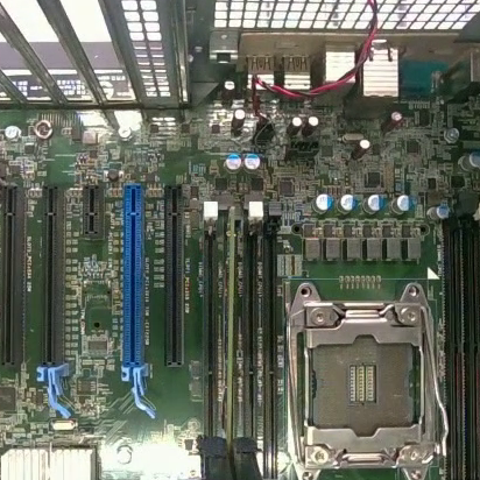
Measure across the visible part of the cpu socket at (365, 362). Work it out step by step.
Real size ≈ 8.3 cm
Opposite edges: (364, 302), (368, 467)
Apparent size = √((368 - 364)² + (467 - 302)²) = 165 px
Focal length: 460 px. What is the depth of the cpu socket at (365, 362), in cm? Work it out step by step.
Distance from the camera = focal length × real size / apparent size = 460 × 8.3 / 165 = 23.1 cm
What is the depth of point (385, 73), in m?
0.21
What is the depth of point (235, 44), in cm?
21.1
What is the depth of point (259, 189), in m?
0.24
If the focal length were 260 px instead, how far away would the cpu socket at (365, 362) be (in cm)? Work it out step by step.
Distance from the camera = focal length × real size / apparent size = 260 × 8.3 / 165 = 13.1 cm
